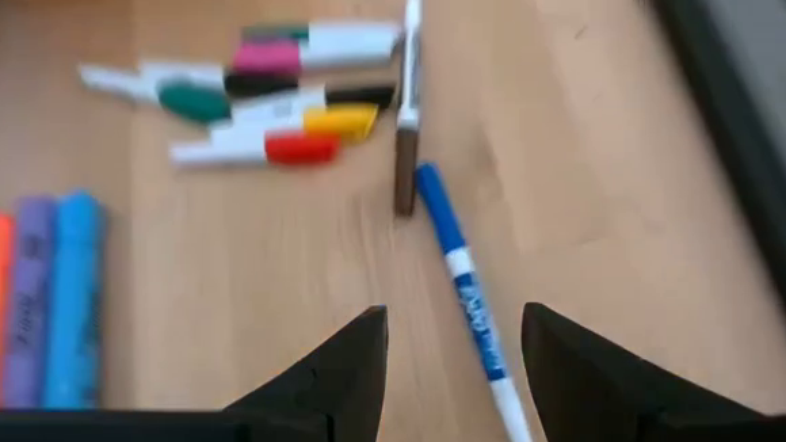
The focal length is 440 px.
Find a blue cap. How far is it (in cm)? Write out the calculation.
Location: (428, 181)
Endpoints: (422, 163), (453, 249)
Size in pixels = sqrt((453 - 422)^2 + (249 - 163)^2) = 91 px
Physical size: about 4.7 cm
Distance from the camera = focal length * physical size / size in pixels = 440 * 4.7 / 91 = 22.7 cm
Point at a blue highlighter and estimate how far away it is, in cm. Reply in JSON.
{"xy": [71, 393], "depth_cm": 18.3}
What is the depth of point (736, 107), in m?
0.222
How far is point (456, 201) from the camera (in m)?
0.221
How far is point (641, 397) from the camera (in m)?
0.061
